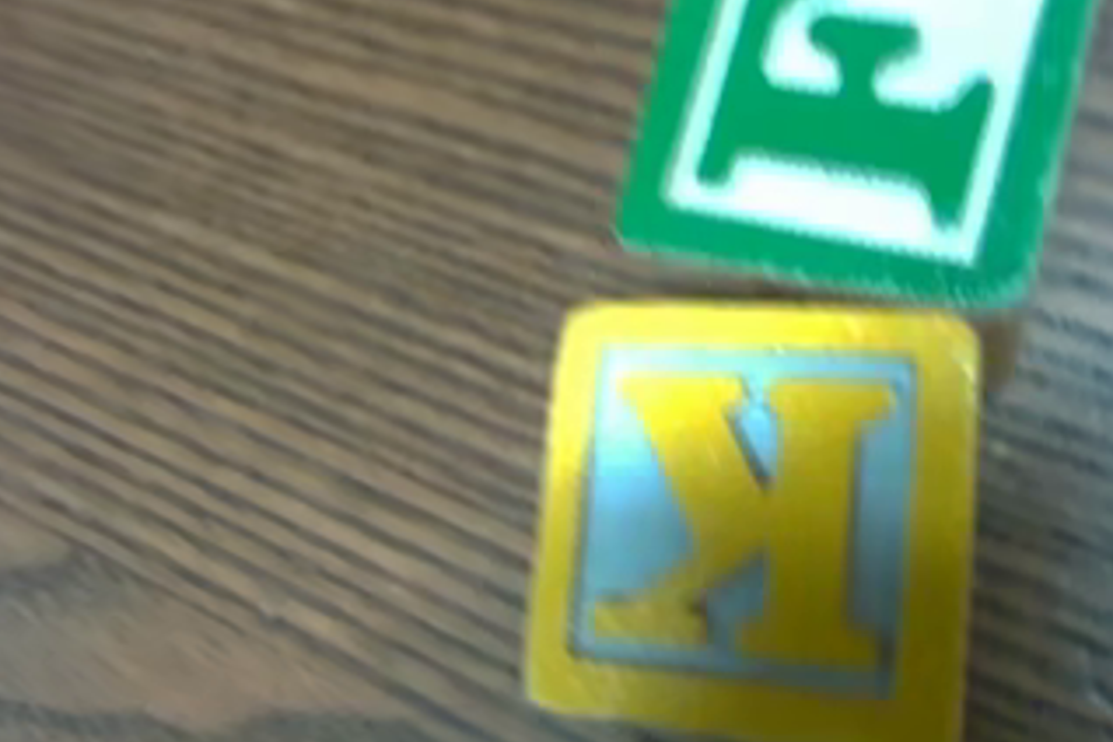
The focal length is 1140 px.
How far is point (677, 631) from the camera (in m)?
0.079
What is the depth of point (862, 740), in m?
0.074
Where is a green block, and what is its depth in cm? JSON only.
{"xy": [869, 61], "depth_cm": 8.1}
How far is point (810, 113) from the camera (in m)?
0.081
